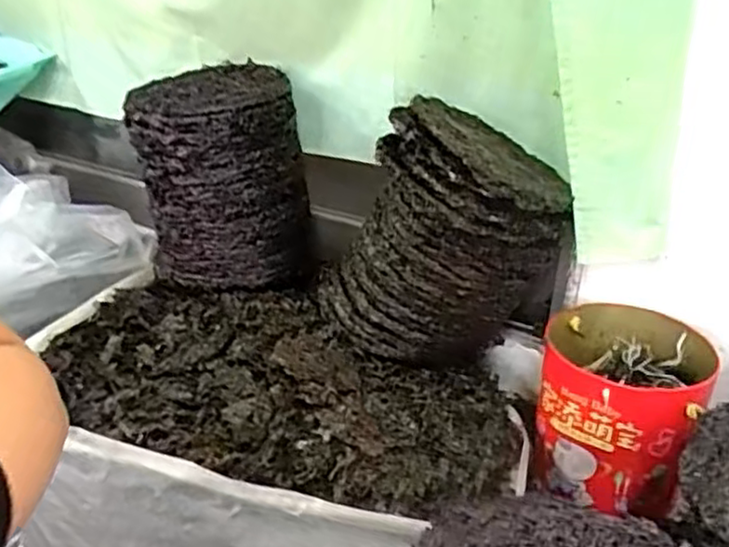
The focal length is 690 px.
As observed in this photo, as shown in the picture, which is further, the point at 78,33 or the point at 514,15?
the point at 78,33

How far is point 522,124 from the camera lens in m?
0.809

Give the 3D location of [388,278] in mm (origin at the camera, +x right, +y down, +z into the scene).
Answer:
(26, 6, 753)

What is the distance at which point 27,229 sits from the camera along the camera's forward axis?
2.949ft

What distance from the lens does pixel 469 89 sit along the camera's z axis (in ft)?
2.674

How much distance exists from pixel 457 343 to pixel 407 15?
1.285 ft

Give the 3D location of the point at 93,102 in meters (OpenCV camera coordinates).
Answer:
(-0.433, -0.273, 1.095)

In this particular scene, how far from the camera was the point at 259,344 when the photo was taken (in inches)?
29.75

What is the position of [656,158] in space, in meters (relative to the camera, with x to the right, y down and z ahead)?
(0.298, -0.118, 0.701)

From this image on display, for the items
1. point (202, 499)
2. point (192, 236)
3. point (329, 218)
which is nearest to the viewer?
point (202, 499)

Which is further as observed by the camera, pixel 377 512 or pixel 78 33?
pixel 78 33

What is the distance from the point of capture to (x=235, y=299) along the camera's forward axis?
2.815 feet

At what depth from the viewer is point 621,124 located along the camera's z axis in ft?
2.290

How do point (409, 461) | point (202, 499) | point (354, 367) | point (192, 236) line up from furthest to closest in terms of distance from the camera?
point (192, 236) > point (354, 367) > point (409, 461) > point (202, 499)

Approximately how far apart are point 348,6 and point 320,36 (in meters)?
0.057

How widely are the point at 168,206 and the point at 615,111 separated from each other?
1.702 feet

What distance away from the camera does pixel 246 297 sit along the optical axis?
87.1 cm

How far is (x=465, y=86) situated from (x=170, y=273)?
0.443 meters

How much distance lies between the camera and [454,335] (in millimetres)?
766

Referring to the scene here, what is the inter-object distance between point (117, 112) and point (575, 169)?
0.716m

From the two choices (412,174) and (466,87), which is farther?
(466,87)

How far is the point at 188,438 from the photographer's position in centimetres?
63.5

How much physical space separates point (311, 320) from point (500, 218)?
27.3 centimetres
